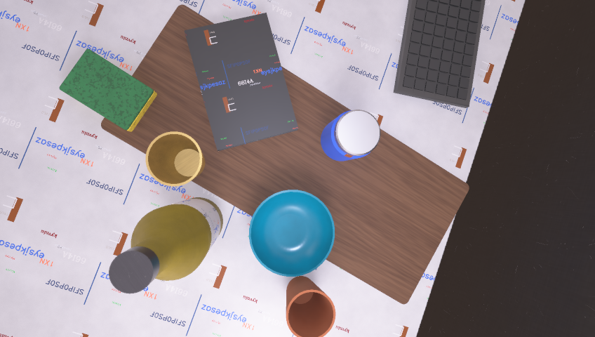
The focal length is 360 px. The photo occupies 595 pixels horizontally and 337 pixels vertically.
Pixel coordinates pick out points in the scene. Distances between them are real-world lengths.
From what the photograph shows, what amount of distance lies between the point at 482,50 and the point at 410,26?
0.461 ft

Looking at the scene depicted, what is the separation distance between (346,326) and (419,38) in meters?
0.481

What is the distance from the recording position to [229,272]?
0.553 meters

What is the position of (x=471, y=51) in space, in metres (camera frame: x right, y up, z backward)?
(0.290, 0.195, -0.595)

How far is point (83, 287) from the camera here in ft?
1.730

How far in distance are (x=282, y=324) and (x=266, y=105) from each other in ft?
1.126

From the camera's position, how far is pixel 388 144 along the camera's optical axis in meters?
0.589

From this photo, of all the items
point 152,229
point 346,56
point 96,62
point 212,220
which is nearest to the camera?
point 152,229

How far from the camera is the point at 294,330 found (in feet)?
1.519

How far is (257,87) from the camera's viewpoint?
0.551 metres

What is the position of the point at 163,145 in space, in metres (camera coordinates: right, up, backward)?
(-0.178, 0.030, -0.476)

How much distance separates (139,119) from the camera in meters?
0.538

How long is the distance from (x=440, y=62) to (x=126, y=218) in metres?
0.557

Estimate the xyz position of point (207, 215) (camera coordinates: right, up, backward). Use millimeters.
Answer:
(-107, -56, -425)

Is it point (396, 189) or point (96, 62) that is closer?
point (96, 62)

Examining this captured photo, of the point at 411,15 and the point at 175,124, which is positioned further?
the point at 411,15

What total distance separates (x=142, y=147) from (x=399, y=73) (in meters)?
0.422

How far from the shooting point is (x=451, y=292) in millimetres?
889

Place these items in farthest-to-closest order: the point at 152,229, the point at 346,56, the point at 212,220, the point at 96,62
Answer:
the point at 346,56, the point at 96,62, the point at 212,220, the point at 152,229

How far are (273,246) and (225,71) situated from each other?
0.279m

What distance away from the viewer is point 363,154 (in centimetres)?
47.8

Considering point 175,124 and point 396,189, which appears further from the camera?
point 396,189

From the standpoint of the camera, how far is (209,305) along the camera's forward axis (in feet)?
1.798
